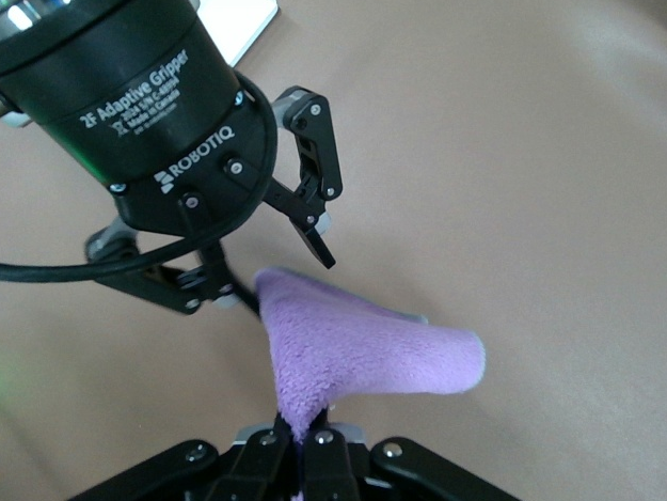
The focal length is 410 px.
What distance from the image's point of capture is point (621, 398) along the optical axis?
373 millimetres

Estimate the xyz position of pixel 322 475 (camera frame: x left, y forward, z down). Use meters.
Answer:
(0.002, 0.093, 0.051)

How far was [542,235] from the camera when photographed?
16.07 inches

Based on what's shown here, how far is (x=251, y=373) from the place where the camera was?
441 mm

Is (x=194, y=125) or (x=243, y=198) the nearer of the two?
(x=194, y=125)

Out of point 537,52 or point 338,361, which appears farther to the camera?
point 537,52

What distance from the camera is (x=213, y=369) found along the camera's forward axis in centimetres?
45.1

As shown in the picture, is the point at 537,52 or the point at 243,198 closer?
the point at 243,198

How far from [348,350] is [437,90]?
394 mm

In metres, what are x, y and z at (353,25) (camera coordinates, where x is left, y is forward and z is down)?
(-0.025, 0.499, -0.273)

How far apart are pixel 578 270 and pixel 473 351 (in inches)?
11.36

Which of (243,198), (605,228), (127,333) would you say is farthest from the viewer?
(127,333)

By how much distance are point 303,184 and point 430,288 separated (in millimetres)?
245

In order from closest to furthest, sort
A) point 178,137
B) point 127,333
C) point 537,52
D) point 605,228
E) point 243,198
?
point 178,137
point 243,198
point 605,228
point 537,52
point 127,333

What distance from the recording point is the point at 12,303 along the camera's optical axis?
0.52 metres

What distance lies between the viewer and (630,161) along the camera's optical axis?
402 mm

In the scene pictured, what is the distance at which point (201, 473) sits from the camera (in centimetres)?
10.4

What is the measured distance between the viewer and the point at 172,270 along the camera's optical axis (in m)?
0.19

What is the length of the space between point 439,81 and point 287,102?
33.0 cm

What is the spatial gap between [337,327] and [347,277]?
287 millimetres

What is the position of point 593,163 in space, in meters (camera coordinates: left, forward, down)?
(-0.260, 0.409, -0.086)

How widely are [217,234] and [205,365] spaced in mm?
335

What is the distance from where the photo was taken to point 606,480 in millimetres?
366
